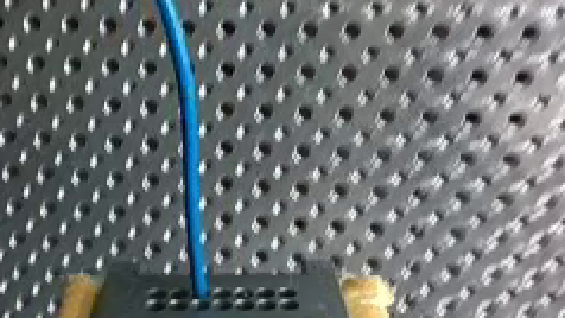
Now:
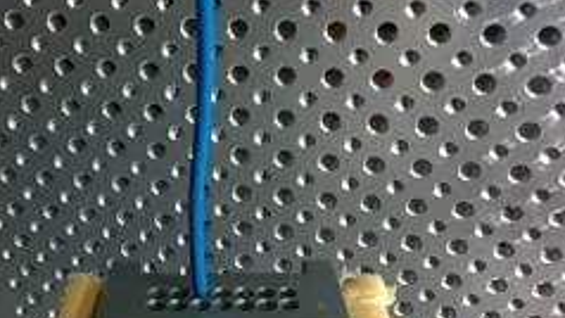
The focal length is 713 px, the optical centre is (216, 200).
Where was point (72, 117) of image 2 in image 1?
out of view
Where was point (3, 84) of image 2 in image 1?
out of view
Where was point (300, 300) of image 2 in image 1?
on the gripper
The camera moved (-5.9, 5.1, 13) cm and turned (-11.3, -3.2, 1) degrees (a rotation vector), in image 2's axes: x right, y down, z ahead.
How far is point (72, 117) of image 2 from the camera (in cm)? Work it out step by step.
In image 1: out of view, so can't triangulate
Depth by eye ≈ 33.6 cm
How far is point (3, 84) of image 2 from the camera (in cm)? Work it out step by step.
In image 1: out of view, so can't triangulate
Depth by eye ≈ 33.5 cm
